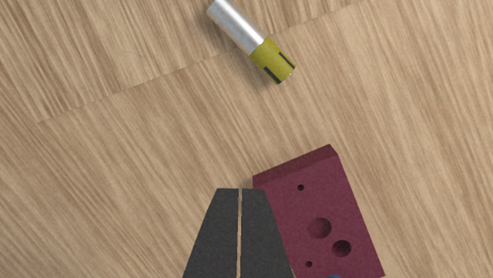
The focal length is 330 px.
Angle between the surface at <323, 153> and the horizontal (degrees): 90
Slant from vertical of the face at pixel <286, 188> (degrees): 90
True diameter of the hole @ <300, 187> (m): 0.005
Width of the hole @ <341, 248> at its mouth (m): 0.015
